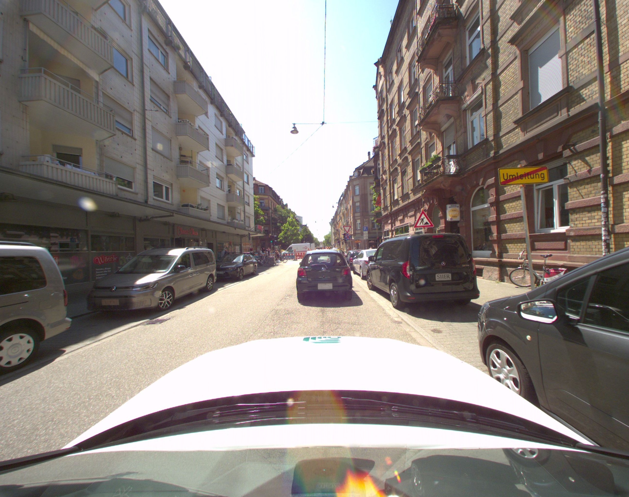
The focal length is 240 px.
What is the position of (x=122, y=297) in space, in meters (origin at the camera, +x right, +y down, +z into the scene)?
(-5.29, 1.34, 6.36)

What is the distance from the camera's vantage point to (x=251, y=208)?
104ft

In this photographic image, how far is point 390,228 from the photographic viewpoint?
73.3 feet

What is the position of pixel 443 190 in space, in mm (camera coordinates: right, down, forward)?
(5974, -2682, 11244)

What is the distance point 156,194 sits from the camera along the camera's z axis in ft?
44.1

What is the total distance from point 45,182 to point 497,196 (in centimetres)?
1450

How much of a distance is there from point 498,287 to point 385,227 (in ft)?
74.1

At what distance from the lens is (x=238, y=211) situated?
26.7 metres

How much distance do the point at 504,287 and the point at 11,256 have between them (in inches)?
255

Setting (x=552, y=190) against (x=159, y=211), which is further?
(x=159, y=211)

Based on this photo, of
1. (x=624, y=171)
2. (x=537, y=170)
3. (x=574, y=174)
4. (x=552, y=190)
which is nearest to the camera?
(x=624, y=171)

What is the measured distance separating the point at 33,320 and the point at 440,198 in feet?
48.2

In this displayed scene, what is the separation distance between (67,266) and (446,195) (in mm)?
13941

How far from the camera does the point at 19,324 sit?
3.41 meters

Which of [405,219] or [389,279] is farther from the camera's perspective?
[405,219]

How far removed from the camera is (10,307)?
3.37 m

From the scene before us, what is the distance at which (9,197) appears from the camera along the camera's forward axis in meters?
7.39

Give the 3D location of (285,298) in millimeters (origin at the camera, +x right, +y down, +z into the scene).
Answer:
(-1078, 1620, 7549)

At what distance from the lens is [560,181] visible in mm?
6417

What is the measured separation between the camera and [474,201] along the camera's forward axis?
1102 cm

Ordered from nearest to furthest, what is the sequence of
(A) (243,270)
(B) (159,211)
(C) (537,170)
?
(C) (537,170), (B) (159,211), (A) (243,270)

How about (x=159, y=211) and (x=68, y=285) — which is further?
(x=159, y=211)

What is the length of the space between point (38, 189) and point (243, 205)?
18.5 metres
